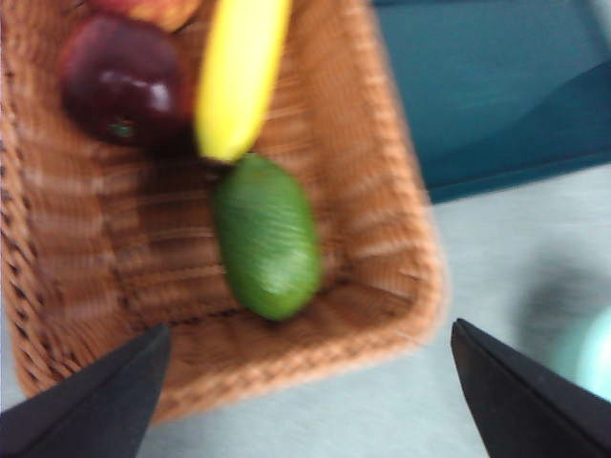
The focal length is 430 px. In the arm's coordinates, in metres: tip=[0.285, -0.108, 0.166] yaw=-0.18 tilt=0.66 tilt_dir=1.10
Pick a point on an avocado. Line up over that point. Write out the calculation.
Avocado: at (266, 238)
Going straight down, the gripper lands at: (274, 341)
Offset right in the image: about -0.006 m
Offset up in the image: about 0.048 m
Image right, in the arm's axes = (cos(yaw), sin(yaw)) = (cos(-0.18), sin(-0.18)) = (0.984, -0.179)
Image up, in the arm's axes = (-sin(yaw), cos(yaw)) = (0.179, 0.984)
Move = offset right * image right + offset up * image up = -0.006 * (0.984, -0.179) + 0.048 * (0.179, 0.984) = (0.003, 0.048) m
Target = tip + move = (0.285, -0.108) + (0.003, 0.048) = (0.288, -0.060) m
Distance to move = sqrt(0.003^2 + 0.048^2) = 0.048 m
Lined up before moving (within 0.02 m)? 0.048 >= 0.02, so no
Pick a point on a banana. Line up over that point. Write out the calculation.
Banana: at (238, 72)
Going straight down, the gripper lands at: (274, 341)
Offset right in the image: about -0.023 m
Offset up in the image: about 0.141 m
Image right, in the arm's axes = (cos(yaw), sin(yaw)) = (cos(-0.18), sin(-0.18)) = (0.984, -0.179)
Image up, in the arm's axes = (-sin(yaw), cos(yaw)) = (0.179, 0.984)
Move = offset right * image right + offset up * image up = -0.023 * (0.984, -0.179) + 0.141 * (0.179, 0.984) = (0.003, 0.143) m
Target = tip + move = (0.285, -0.108) + (0.003, 0.143) = (0.288, 0.035) m
Distance to move = sqrt(0.003^2 + 0.143^2) = 0.143 m
Lined up before moving (within 0.02 m)? 0.143 >= 0.02, so no
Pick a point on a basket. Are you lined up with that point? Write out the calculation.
Basket: at (400, 238)
Going straight down, the gripper lands at: (274, 341)
Offset right in the image: about 0.067 m
Offset up in the image: about 0.054 m
Image right, in the arm's axes = (cos(yaw), sin(yaw)) = (cos(-0.18), sin(-0.18)) = (0.984, -0.179)
Image up, in the arm's axes = (-sin(yaw), cos(yaw)) = (0.179, 0.984)
Move = offset right * image right + offset up * image up = 0.067 * (0.984, -0.179) + 0.054 * (0.179, 0.984) = (0.076, 0.041) m
Target = tip + move = (0.285, -0.108) + (0.076, 0.041) = (0.361, -0.067) m
Distance to move = sqrt(0.076^2 + 0.041^2) = 0.086 m
Lined up (within 0.02 m)? 0.086 >= 0.02, so no
